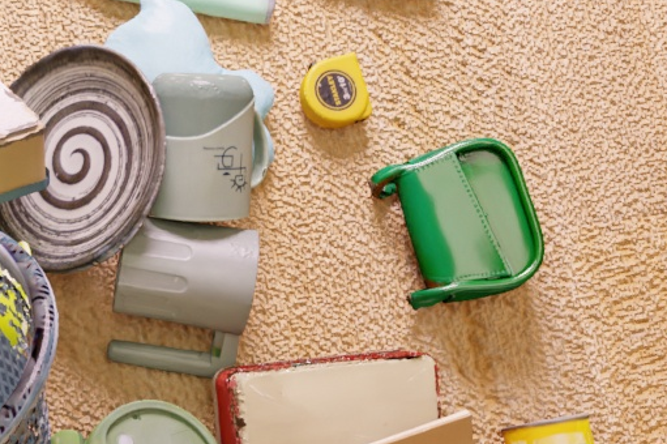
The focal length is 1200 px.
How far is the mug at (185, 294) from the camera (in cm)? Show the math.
Edges: (192, 223), (174, 372)
True size ~ 11.7 cm
Apparent size = sqrt((192 - 174)**2 + (372 - 223)**2) = 150 px
Distance from the camera = focal length * true size / apparent size = 1200 * 11.7 / 150 = 93.6 cm
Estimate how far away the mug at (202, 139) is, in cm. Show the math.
Edges: (202, 73), (202, 222)
True size ~ 11.5 cm
Apparent size = 222 - 73 = 149 px
Distance from the camera = focal length * true size / apparent size = 1200 * 11.5 / 149 = 92.6 cm
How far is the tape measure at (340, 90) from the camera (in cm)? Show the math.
Edges: (323, 59), (343, 126)
True size ~ 5.9 cm
Apparent size = sqrt((343 - 323)**2 + (126 - 59)**2) = 70 px
Distance from the camera = focal length * true size / apparent size = 1200 * 5.9 / 70 = 101.1 cm
